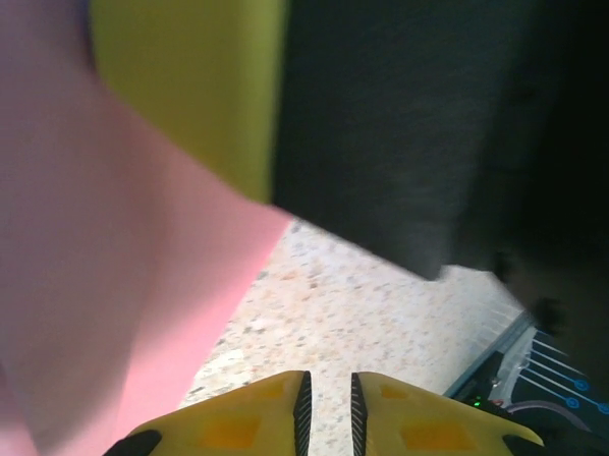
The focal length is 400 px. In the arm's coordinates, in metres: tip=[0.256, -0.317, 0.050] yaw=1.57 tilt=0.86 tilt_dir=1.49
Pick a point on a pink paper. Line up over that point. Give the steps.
Pink paper: at (103, 286)
Where the gripper would land: (225, 313)
Gap right in the image ≈ -0.028 m
Gap up in the image ≈ 0.025 m
Image right, in the arm's axes = (cos(yaw), sin(yaw)) = (cos(1.57), sin(1.57)) = (0.001, 1.000)
Image up, in the arm's axes = (-sin(yaw), cos(yaw)) = (-1.000, 0.001)
Move = gap right * image right + gap up * image up = -0.028 * (0.001, 1.000) + 0.025 * (-1.000, 0.001) = (-0.025, -0.028) m
Goal = tip + move = (0.256, -0.317) + (-0.025, -0.028) = (0.231, -0.345) m
Distance to move = sqrt((-0.025)^2 + (-0.028)^2) = 0.038 m
Lined up before the move (within 0.02 m)? 0.038 >= 0.02, so no
